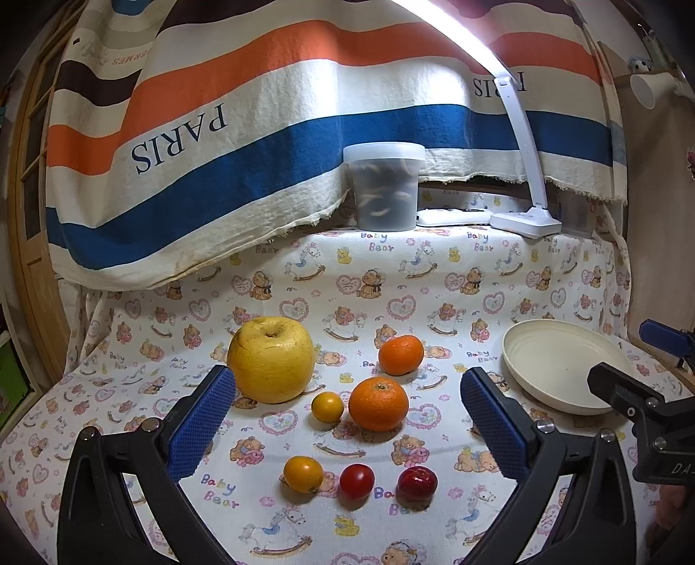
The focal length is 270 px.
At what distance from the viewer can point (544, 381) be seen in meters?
0.223

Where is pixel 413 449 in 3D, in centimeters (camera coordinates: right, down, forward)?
(5.4, 12.8, 18.2)

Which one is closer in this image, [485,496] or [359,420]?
[485,496]

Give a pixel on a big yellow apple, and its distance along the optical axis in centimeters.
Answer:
(271, 360), 21.8 centimeters

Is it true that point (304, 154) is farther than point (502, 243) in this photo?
No

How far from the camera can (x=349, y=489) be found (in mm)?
138

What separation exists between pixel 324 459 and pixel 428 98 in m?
0.422

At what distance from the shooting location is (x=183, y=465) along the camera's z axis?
57 mm

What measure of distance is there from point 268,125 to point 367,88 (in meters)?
0.173

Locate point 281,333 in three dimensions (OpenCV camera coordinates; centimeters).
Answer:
(-6.0, 4.1, 24.3)

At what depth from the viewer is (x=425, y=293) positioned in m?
0.320

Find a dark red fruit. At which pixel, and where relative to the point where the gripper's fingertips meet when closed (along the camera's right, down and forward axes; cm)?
(416,482), offset (4.6, 9.0, 0.6)

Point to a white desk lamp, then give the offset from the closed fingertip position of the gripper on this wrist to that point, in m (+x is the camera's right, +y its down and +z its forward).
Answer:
(526,217), offset (0.261, -0.140, 0.181)

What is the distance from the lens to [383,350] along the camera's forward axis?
276 millimetres

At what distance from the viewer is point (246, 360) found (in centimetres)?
21.8

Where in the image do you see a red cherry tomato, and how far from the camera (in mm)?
(356, 480), 142 mm

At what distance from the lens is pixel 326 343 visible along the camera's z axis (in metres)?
0.330

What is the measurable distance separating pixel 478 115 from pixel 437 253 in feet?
0.878

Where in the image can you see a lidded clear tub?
(382, 187)

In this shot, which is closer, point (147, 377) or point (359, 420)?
point (359, 420)

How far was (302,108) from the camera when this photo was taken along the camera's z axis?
0.766ft

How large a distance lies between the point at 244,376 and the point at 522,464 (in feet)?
0.723
